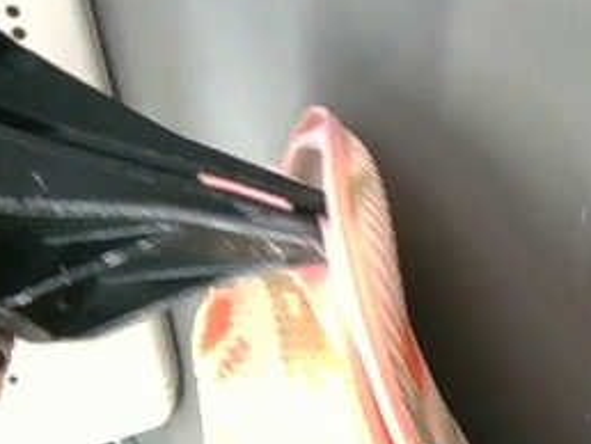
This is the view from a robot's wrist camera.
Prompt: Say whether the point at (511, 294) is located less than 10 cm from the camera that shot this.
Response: no

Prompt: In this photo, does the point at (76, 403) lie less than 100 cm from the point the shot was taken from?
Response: yes

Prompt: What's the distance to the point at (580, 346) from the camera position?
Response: 19.0 cm

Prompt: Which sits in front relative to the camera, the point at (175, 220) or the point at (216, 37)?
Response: the point at (175, 220)

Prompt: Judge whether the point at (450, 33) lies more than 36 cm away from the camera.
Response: no

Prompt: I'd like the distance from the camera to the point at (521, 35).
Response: 19.1 cm

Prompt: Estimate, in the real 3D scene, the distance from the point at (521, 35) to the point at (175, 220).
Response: 8.7 cm

